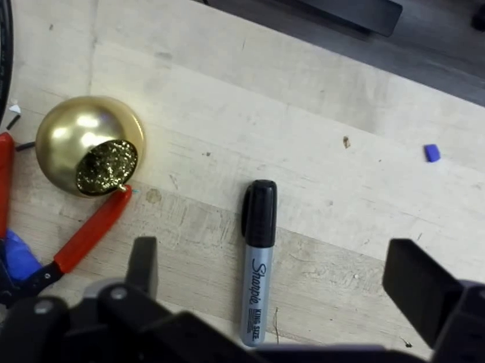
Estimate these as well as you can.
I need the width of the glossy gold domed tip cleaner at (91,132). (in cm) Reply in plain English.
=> The breadth of the glossy gold domed tip cleaner at (91,132) is about 7 centimetres.
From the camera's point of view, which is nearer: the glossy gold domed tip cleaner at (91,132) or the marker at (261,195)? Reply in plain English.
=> In the comparison between the glossy gold domed tip cleaner at (91,132) and the marker at (261,195), the closer to the camera is the glossy gold domed tip cleaner.
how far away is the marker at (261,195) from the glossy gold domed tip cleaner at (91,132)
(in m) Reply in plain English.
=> The segment joining the glossy gold domed tip cleaner at (91,132) and the marker at (261,195) has a length of 0.13 metres.
